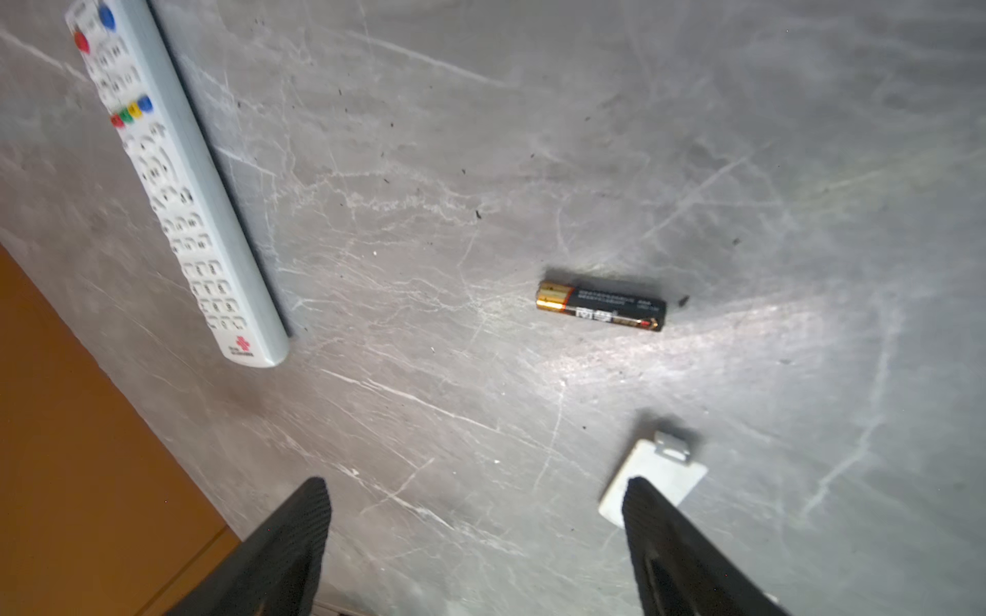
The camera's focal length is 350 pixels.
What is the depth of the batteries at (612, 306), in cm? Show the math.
True size: about 4.2 cm
Endpoints: (537, 293), (664, 316)
Size in the image = sqrt((664 - 537)^2 + (316 - 293)^2) = 129 px
Depth = focal length * true size / size in the image = 350 * 4.2 / 129 = 11.4 cm
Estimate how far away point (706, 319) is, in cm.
11.5
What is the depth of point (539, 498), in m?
0.19
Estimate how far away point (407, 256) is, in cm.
15.8
